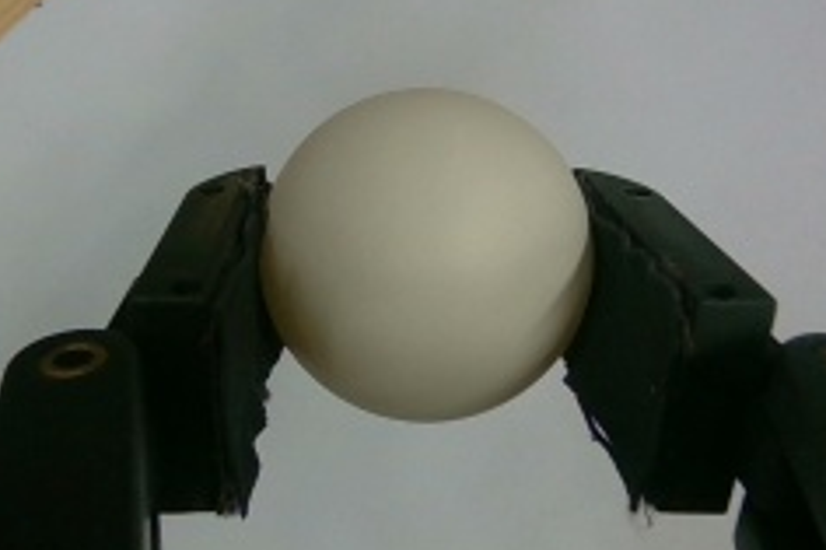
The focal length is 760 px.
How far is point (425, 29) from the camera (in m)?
0.302
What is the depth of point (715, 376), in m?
0.074
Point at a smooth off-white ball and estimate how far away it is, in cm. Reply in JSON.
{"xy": [425, 267], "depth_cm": 8.4}
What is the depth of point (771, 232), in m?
0.281
